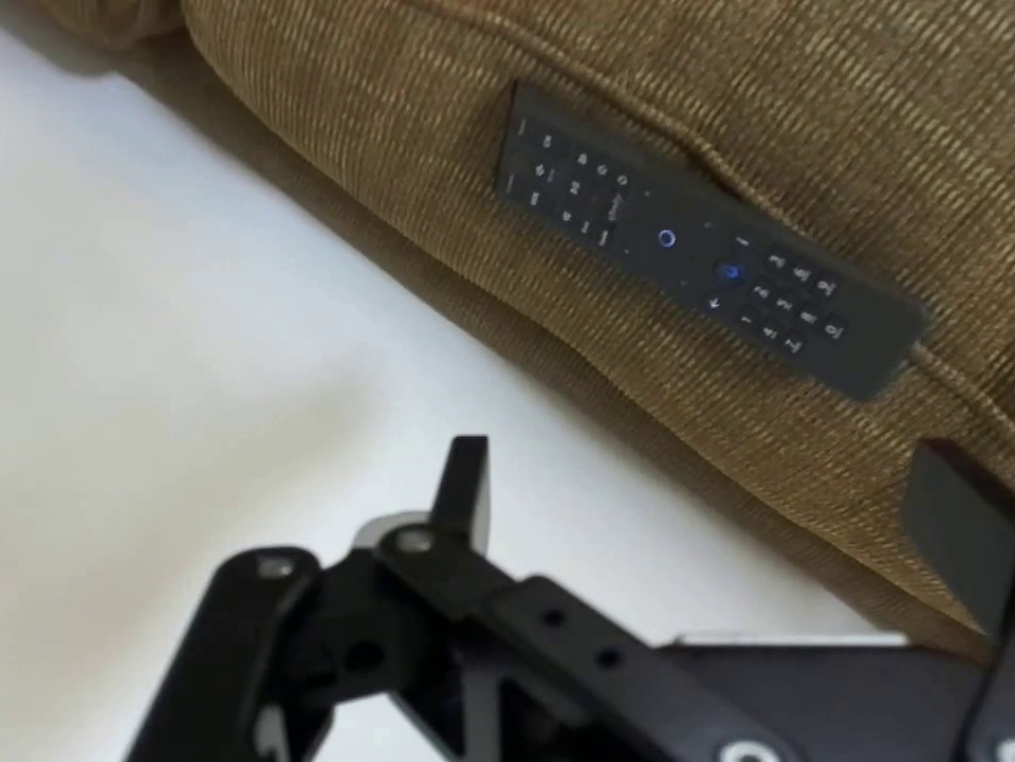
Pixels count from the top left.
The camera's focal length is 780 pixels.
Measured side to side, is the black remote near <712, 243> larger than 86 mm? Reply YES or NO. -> NO
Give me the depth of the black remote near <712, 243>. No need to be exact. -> about 298 mm
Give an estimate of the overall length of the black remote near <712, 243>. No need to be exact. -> about 177 mm
